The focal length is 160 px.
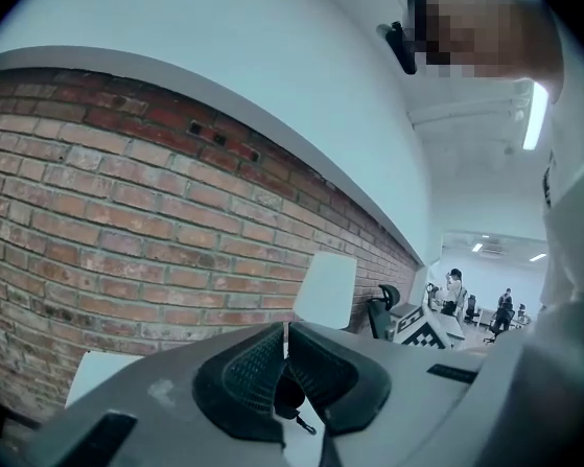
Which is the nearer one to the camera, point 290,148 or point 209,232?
point 209,232

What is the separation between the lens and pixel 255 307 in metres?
0.50

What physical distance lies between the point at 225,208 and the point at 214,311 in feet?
1.03

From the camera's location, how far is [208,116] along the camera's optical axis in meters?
0.37

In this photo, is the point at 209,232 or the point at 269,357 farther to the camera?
the point at 209,232

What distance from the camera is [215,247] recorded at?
415 millimetres

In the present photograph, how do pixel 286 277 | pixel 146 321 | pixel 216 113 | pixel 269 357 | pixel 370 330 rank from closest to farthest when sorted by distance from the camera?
pixel 269 357 → pixel 146 321 → pixel 216 113 → pixel 286 277 → pixel 370 330

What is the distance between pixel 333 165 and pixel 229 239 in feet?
1.37

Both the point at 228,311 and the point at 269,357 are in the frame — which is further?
the point at 228,311

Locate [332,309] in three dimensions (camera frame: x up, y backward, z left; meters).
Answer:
(-0.179, -0.345, -0.098)

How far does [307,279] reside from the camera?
1.279ft

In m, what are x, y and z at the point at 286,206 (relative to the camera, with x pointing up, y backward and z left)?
(0.098, -0.564, 0.018)

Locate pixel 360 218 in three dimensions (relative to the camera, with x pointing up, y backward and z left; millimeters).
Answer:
(89, -894, -403)

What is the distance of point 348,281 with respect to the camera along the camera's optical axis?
14.92 inches

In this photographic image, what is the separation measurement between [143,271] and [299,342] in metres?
0.43

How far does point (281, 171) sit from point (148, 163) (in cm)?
40.4

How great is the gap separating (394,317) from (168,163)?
6.209 feet

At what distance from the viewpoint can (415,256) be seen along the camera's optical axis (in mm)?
1671

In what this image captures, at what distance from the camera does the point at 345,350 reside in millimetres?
63

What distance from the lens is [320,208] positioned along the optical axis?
0.67m

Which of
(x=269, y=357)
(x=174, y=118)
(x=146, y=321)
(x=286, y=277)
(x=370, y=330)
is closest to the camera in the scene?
(x=269, y=357)

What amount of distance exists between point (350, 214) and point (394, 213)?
1.083ft

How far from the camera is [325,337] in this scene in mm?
78
